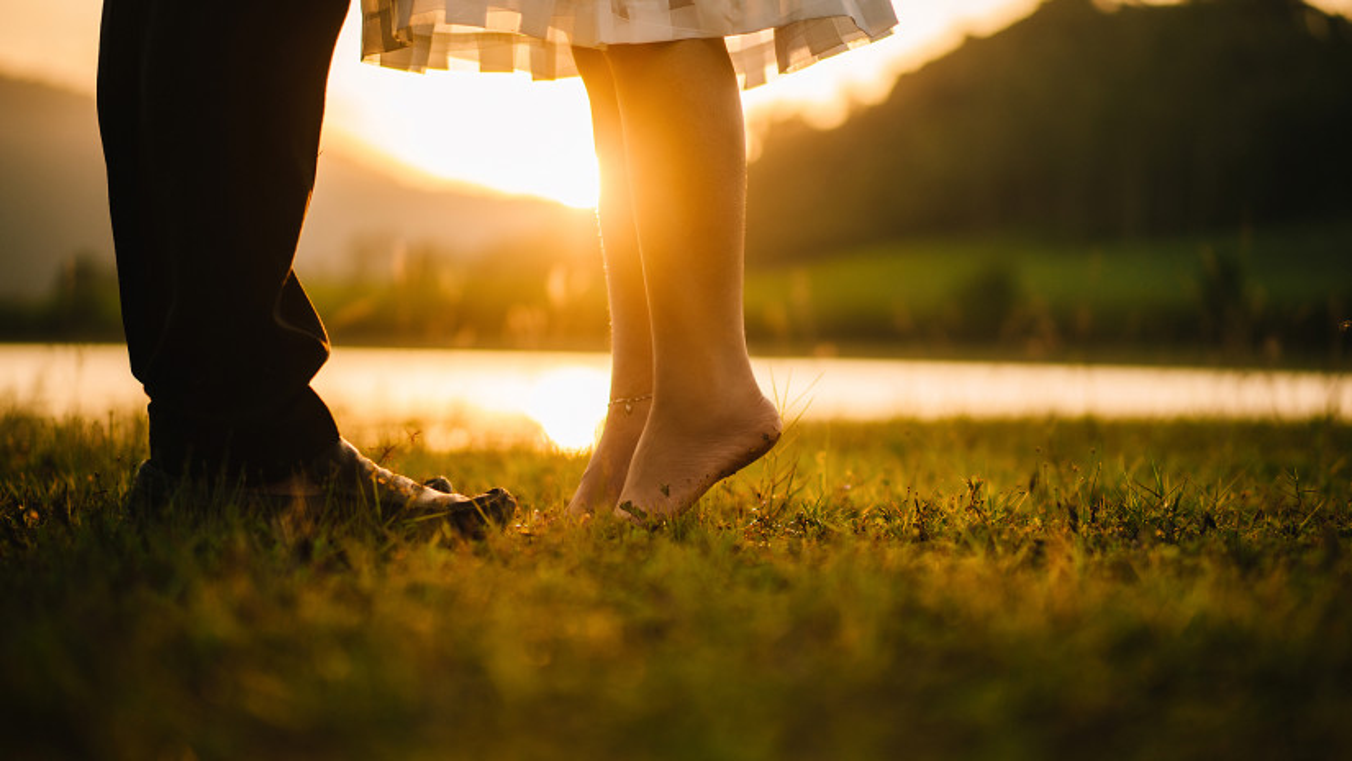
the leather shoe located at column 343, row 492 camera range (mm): 800
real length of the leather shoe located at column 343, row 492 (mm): 290
